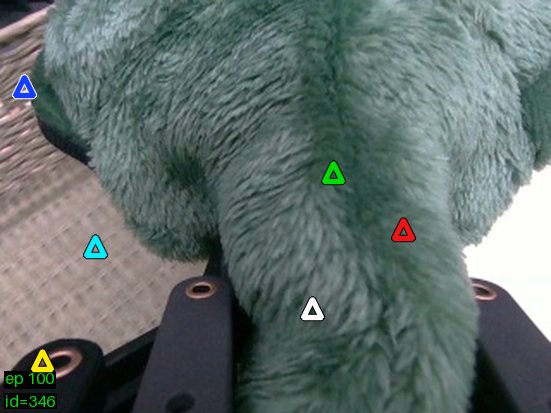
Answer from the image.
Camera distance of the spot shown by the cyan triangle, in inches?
11.5
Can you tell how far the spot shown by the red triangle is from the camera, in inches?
2.5
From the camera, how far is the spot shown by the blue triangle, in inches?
10.4
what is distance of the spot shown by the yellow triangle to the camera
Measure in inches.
2.5
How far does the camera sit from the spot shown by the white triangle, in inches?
2.5
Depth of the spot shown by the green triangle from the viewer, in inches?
2.7
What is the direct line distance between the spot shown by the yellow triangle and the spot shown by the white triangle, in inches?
1.8
